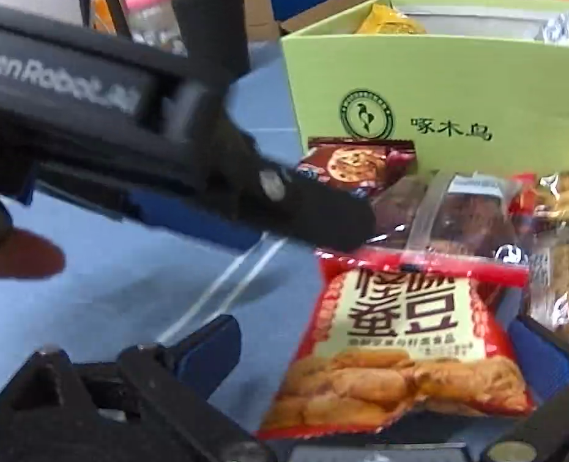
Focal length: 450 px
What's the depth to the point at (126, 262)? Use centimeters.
About 27 cm from the camera.
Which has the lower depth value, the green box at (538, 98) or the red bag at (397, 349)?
The nearer one is the red bag.
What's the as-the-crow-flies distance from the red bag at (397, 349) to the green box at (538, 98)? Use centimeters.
Around 15 cm, point to point.
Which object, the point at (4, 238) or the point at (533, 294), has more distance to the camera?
The point at (533, 294) sits farther back.
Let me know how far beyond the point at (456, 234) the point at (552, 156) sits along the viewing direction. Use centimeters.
It's 4 cm farther away.
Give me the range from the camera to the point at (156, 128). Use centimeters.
8 cm, roughly.
